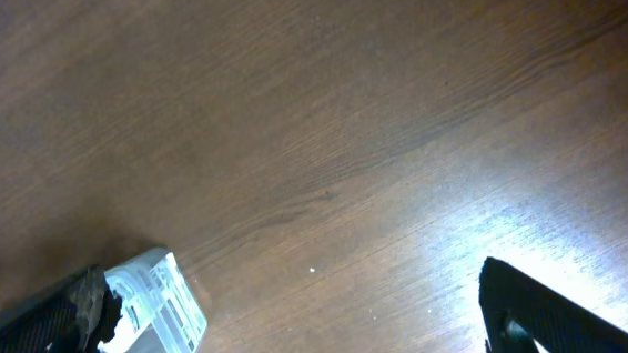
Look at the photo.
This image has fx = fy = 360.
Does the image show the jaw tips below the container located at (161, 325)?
No.
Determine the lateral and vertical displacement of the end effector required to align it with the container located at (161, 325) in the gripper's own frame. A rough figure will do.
It's 4 in left and 8 in down in the gripper's frame.
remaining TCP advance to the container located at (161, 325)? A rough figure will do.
6 in along the approach axis.
